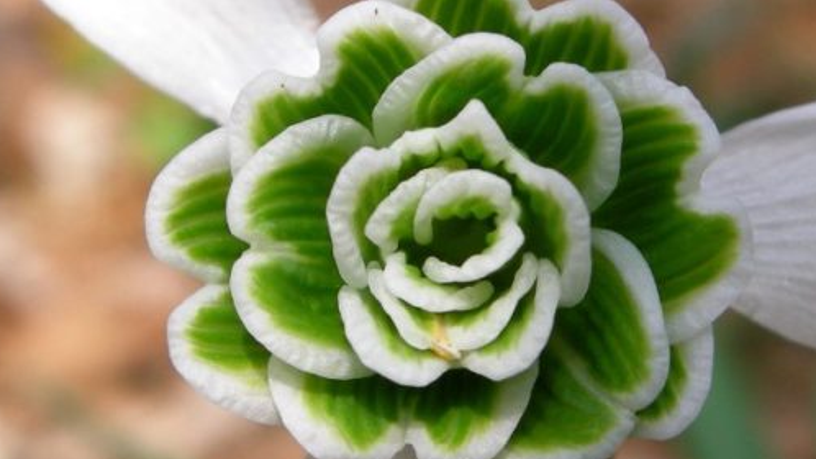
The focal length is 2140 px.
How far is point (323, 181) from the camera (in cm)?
6.5
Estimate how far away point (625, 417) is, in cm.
6.4
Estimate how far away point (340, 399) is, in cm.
6.4
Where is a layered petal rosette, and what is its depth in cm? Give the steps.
Location: (457, 238)
Endpoints: (153, 243), (738, 233)
Apparent size = √((738 − 153)² + (243 − 233)²) = 585 px
Physical size ≈ 1.7 cm
Depth = focal length × physical size / apparent size = 2140 × 1.7 / 585 = 6.2 cm
